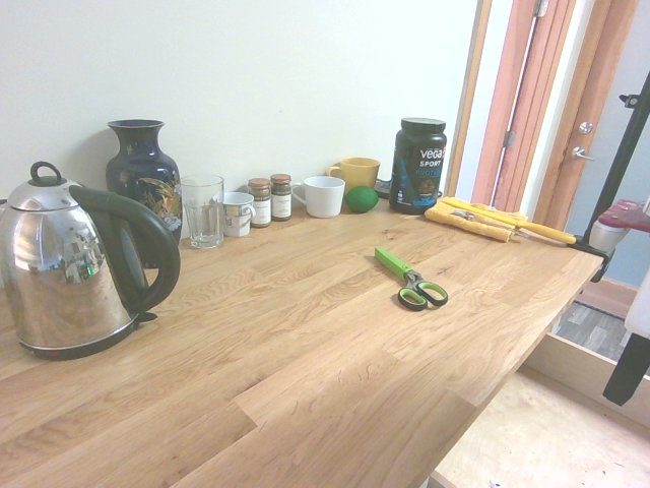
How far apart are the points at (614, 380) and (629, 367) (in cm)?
2.3
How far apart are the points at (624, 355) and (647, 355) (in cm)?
1.8
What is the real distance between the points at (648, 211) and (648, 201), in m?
0.01
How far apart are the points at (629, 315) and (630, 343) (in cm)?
5.7
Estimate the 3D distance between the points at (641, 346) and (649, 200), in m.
0.13
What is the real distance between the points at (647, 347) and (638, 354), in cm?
1.2
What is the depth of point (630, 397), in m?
0.37
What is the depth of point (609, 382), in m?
0.38
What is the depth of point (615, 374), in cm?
37.6
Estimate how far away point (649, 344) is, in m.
0.34
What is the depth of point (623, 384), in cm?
37.4
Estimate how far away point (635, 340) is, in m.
0.35
